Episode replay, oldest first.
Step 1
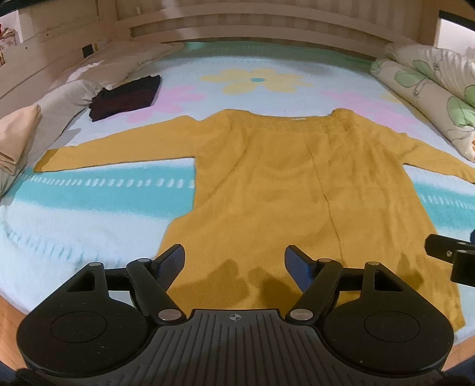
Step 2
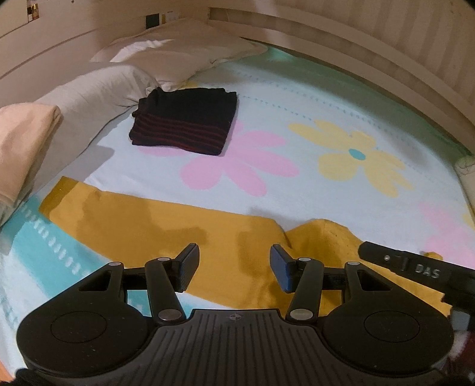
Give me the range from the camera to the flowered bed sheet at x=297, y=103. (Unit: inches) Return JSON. {"answer_in": 22}
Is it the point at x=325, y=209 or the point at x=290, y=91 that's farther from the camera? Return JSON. {"answer": "point at x=290, y=91"}
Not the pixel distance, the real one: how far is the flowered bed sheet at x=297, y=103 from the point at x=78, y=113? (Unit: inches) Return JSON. {"answer_in": 21}
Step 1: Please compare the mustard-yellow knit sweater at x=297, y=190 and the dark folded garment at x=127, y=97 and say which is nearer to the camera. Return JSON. {"answer": "mustard-yellow knit sweater"}
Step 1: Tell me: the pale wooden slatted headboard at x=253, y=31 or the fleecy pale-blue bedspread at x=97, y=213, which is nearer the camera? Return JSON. {"answer": "fleecy pale-blue bedspread"}
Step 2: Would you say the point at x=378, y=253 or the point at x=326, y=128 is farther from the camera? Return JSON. {"answer": "point at x=326, y=128"}
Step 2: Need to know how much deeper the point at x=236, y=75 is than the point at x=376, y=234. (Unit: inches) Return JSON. {"answer_in": 12}
